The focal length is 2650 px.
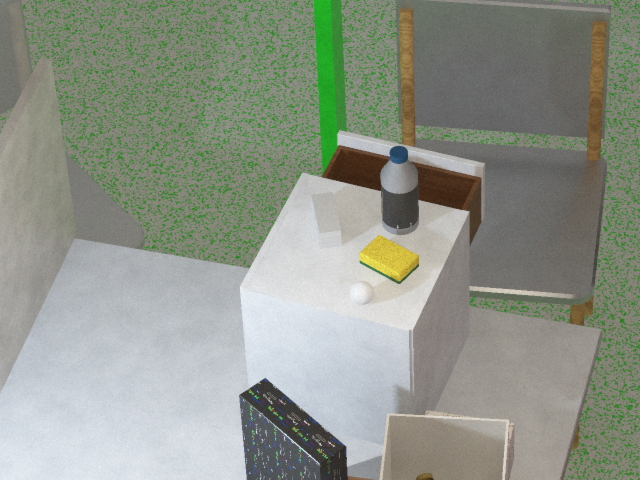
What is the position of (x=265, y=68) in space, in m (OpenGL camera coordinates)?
(-0.130, 0.410, -6.337)

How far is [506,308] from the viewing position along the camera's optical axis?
5748 mm

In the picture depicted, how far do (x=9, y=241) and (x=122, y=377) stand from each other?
32.0 centimetres

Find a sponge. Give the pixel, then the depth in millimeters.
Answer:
[389, 259], 4374 millimeters

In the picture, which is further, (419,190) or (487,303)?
(487,303)

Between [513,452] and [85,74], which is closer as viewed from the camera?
[513,452]

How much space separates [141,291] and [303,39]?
1.726 metres

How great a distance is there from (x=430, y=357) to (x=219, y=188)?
1677mm

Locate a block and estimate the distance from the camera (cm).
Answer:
[326,220], 442.8 cm

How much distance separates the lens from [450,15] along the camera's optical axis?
5.198 meters

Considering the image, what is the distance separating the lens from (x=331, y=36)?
521.3 centimetres

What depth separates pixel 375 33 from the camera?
6.412 m

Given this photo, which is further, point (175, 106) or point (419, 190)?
point (175, 106)

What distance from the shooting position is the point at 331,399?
4488 millimetres

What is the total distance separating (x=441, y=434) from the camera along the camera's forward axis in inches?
171.86

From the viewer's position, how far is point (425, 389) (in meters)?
4.474

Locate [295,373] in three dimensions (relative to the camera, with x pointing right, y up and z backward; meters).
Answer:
(-0.041, -0.226, -4.476)

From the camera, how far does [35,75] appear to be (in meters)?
4.583

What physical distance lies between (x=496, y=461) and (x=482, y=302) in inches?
54.55
